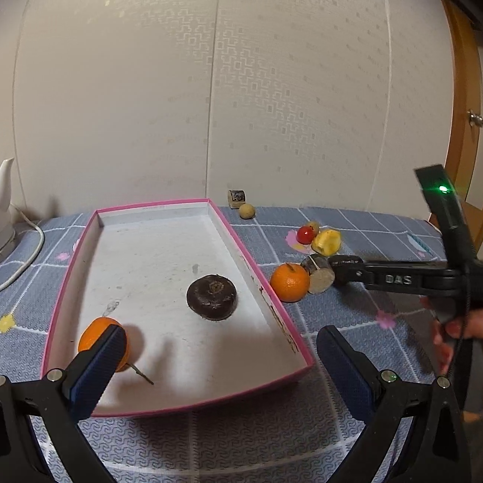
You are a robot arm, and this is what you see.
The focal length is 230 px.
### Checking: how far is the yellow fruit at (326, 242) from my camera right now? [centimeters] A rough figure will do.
29 cm.

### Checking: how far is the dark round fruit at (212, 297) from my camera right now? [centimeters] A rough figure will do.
19 cm.

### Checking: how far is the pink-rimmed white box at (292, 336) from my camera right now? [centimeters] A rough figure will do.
16 cm.

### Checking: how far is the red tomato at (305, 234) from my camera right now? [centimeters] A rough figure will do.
31 cm.

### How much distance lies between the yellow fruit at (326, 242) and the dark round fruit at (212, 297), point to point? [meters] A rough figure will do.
0.19 m.

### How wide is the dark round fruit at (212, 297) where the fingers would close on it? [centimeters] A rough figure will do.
4 cm.

